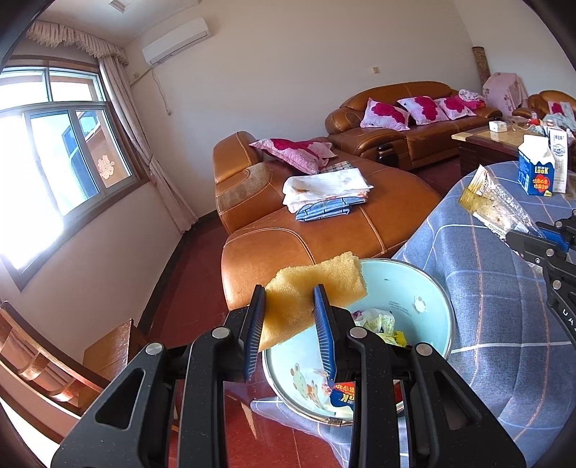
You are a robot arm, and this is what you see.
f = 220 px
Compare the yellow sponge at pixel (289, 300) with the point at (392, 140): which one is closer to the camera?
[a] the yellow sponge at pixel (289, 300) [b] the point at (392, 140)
a
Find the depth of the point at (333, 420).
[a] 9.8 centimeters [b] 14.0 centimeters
b
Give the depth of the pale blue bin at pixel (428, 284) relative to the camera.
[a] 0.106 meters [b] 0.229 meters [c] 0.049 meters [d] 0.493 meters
b
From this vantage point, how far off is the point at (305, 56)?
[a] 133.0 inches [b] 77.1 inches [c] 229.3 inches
b
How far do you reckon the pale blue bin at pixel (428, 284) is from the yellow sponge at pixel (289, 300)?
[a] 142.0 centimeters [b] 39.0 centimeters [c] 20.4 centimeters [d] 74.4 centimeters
c
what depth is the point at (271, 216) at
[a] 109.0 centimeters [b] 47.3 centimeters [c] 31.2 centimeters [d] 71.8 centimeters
a
